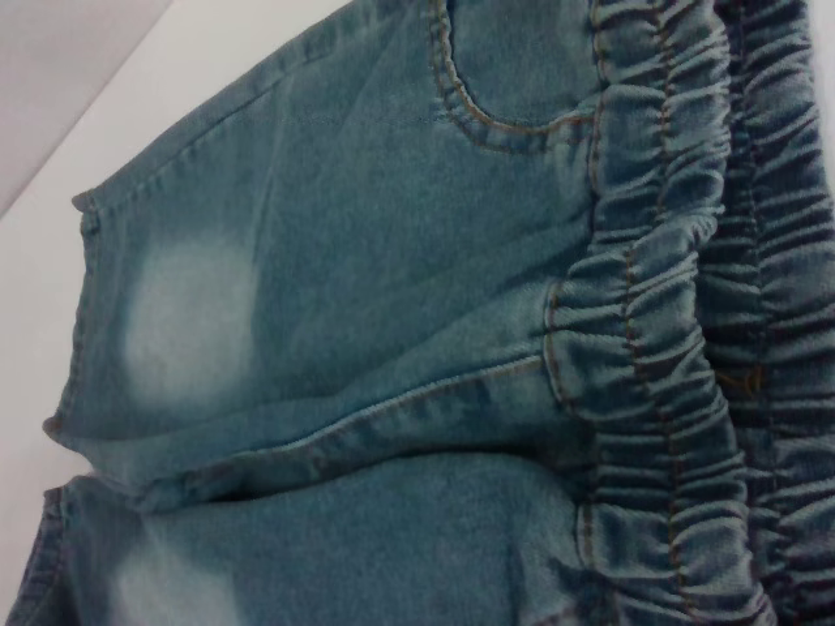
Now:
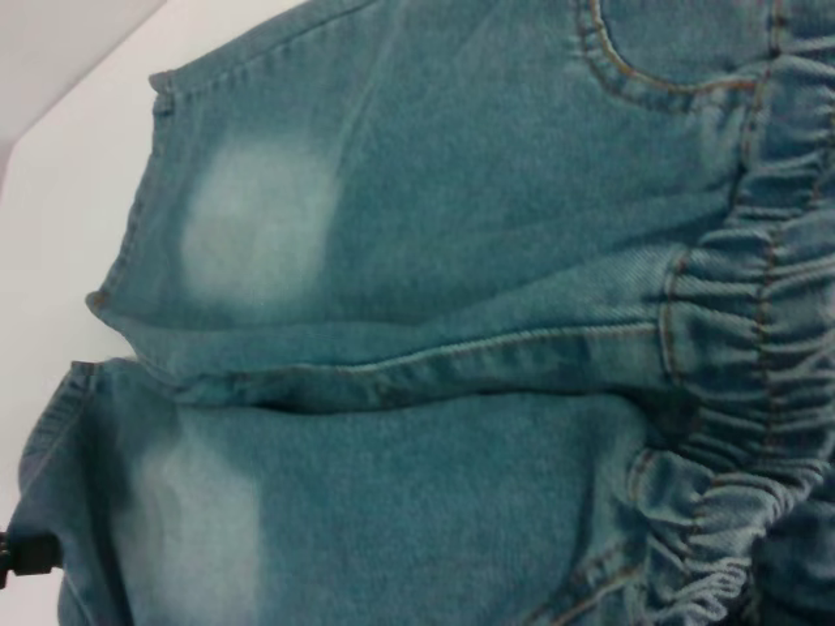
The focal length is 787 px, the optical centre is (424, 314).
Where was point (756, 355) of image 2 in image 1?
[632, 369]
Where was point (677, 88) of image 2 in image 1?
[533, 129]
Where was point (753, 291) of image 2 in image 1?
[619, 310]
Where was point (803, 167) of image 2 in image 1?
[645, 185]
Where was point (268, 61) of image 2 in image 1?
[177, 166]
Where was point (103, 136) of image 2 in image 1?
[41, 262]
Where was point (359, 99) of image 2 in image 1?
[263, 187]
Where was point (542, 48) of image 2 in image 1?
[413, 113]
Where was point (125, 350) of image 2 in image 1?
[86, 468]
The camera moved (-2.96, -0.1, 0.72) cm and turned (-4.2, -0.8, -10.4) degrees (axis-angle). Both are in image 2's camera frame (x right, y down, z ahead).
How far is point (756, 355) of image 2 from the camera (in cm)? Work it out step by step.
Same point in image 1: (632, 369)
Lens distortion: small
Corrected for the turn = (632, 369) rotated by (4.2, 0.8, 10.4) degrees = (635, 349)
Shift in x = 635 − 756 = -121 px
Pixels from centre = 635 − 424 = 211 px
Depth = (focal length × move right − pixels from centre × move ahead) / shift = (787 × (-2.96) − 211 × 0.72) / (-121) = (-2329.52 − 151.92) / (-121) = -2481.44 / (-121) = 20.5 cm
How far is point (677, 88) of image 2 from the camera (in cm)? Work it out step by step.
Same point in image 1: (533, 129)
Lens distortion: small
Corrected for the turn = (533, 129) rotated by (4.2, 0.8, 10.4) degrees = (584, 91)
Shift in x = 584 − 677 = -93 px
Pixels from centre = 584 − 424 = 160 px
Depth = (focal length × move right − pixels from centre × move ahead) / shift = (787 × (-2.96) − 160 × 0.72) / (-93) = (-2329.52 − 115.2) / (-93) = -2444.72 / (-93) = 26.3 cm
